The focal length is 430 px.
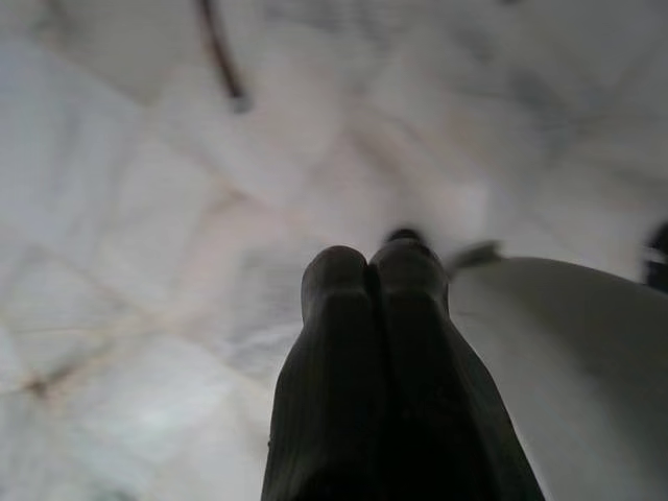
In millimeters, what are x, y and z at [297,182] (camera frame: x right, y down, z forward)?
(-55, -94, 594)

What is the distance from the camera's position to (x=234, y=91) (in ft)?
1.889

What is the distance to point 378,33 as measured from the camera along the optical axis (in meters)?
0.561

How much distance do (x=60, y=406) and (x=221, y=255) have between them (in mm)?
379

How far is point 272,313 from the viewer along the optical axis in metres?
0.623

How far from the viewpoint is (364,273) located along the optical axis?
0.290ft

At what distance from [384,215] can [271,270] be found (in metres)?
0.180

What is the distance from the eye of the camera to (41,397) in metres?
0.685

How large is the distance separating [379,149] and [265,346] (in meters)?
0.327

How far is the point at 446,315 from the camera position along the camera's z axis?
0.073m

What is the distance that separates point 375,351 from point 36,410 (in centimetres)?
83.7

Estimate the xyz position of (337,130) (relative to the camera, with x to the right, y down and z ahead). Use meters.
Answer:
(0.000, -0.162, 0.581)

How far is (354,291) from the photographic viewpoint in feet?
0.247

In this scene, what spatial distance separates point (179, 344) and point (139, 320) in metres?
0.072

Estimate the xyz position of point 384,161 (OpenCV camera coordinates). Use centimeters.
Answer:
(6.4, -12.1, 58.1)

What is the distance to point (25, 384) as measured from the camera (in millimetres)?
685

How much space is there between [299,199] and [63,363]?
465mm

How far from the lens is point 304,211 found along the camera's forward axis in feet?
1.964
